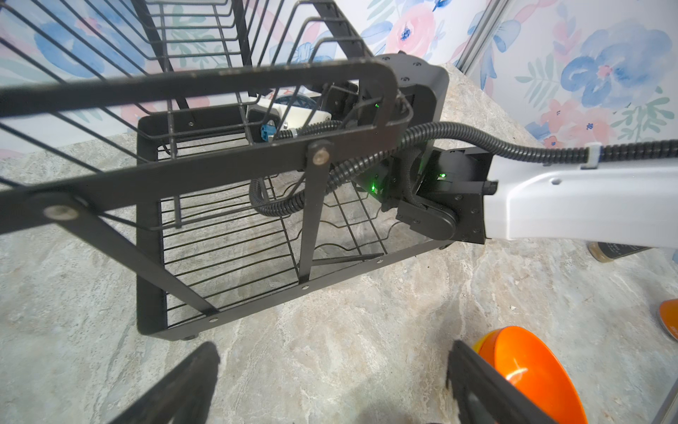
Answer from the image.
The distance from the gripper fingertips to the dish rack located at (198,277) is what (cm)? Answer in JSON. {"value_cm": 27.3}
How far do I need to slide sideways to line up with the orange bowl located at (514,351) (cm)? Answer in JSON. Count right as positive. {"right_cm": 20.9}
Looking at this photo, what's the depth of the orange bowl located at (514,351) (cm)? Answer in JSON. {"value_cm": 27.0}
